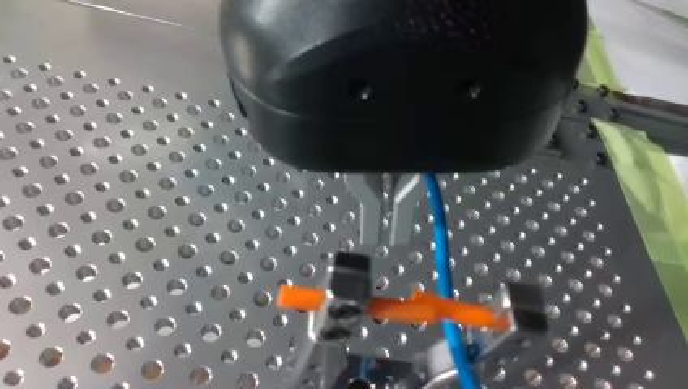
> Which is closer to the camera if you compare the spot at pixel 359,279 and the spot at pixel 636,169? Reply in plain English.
It's the spot at pixel 359,279.
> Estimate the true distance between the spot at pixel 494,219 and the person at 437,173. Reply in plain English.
I don't see a person.
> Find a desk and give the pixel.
122,201
